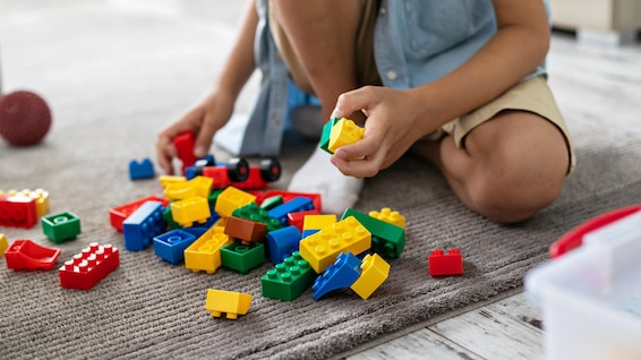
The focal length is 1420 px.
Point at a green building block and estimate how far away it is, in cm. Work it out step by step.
Position in the image: (381, 233)
Edge pixels: (347, 208), (402, 250)
Size in pixels = sqrt((402 - 347)**2 + (250 - 208)**2) = 69 px
Actual size ~ 6.2 cm
Distance from the camera = focal length * actual size / size in pixels = 1420 * 6.2 / 69 = 127.6 cm
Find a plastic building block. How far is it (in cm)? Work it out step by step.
Position in the image: (335, 242)
Edge pixels: (302, 257), (367, 230)
Size in pixels = sqrt((367 - 302)**2 + (257 - 230)**2) = 70 px
Actual size ~ 6.1 cm
Distance from the camera = focal length * actual size / size in pixels = 1420 * 6.1 / 70 = 123.7 cm
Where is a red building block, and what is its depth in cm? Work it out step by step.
Position in the image: (129, 210)
Edge pixels: (110, 220), (162, 197)
Size in pixels = sqrt((162 - 110)**2 + (220 - 197)**2) = 57 px
Actual size ~ 5.5 cm
Distance from the camera = focal length * actual size / size in pixels = 1420 * 5.5 / 57 = 137.0 cm
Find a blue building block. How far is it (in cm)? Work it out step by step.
Position in the image: (143, 225)
Edge pixels: (127, 249), (159, 202)
Size in pixels = sqrt((159 - 127)**2 + (249 - 202)**2) = 57 px
Actual size ~ 5.4 cm
Distance from the camera = focal length * actual size / size in pixels = 1420 * 5.4 / 57 = 134.5 cm
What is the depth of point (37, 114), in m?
1.658
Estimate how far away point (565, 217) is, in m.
1.356
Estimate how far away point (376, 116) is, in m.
1.231
